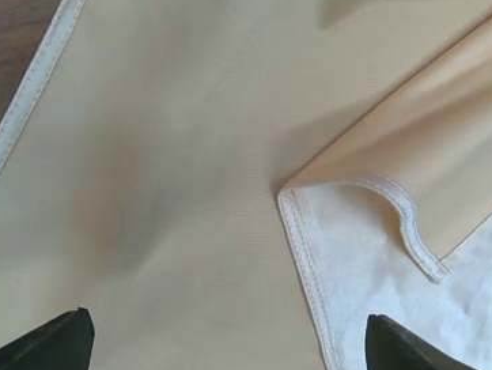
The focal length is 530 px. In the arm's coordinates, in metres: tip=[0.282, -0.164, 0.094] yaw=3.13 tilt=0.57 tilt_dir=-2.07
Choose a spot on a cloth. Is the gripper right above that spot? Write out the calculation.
Cloth: pixel (291, 123)
Going straight down, the gripper lands at: (177, 231)
Gap right in the picture ≈ 0.050 m
Gap up in the picture ≈ 0.043 m
Picture right, in the arm's axes = (cos(yaw), sin(yaw)) = (cos(3.13), sin(3.13)) = (-1.000, 0.012)
Picture up, in the arm's axes = (-sin(yaw), cos(yaw)) = (-0.012, -1.000)
Move = gap right × picture right + gap up × picture up = 0.050 × (-1.000, 0.012) + 0.043 × (-0.012, -1.000) = (-0.051, -0.042) m
Goal = tip + move = (0.282, -0.164) + (-0.051, -0.042) = (0.231, -0.206) m
Length of the move = √((-0.051)² + (-0.042)²) = 0.066 m
Lined up (within 0.02 m)? 0.066 ≥ 0.02, so no
